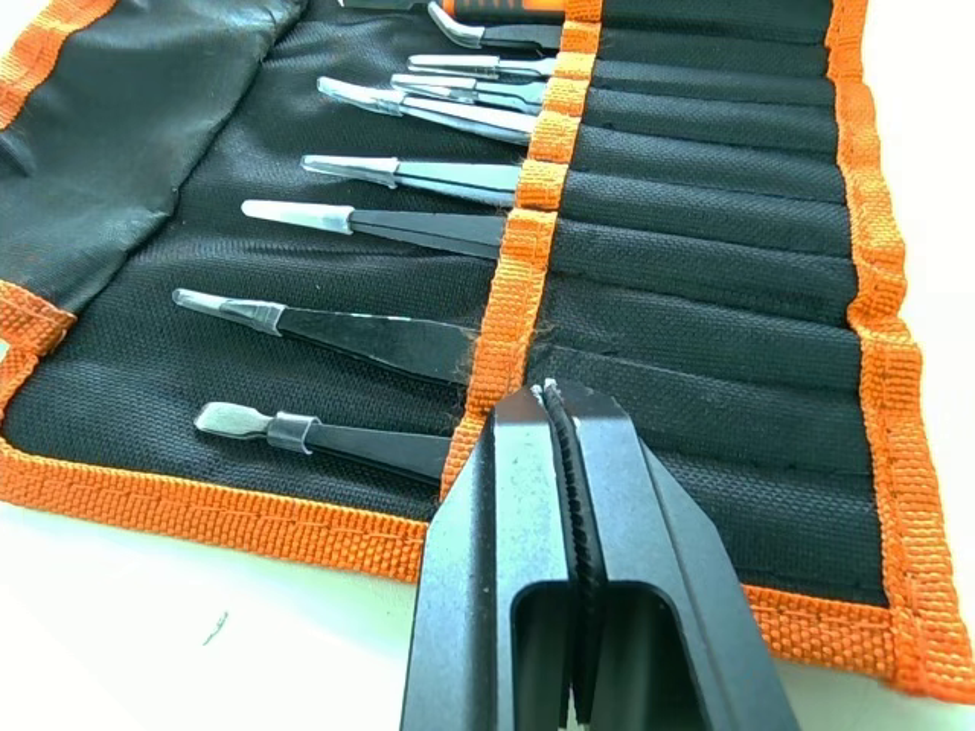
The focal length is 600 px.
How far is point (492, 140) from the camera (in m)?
0.139
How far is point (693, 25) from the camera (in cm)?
16.5
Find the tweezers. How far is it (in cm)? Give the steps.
Position in the image: (445, 232)
Opposite edges: (284, 223), (500, 237)
Apparent size = sqrt((500 - 284)^2 + (237 - 223)^2) = 216 px
True size: about 5.1 cm
Distance = focal length * true size / apparent size = 600 * 5.1 / 216 = 14.2 cm
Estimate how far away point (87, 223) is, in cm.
14.0
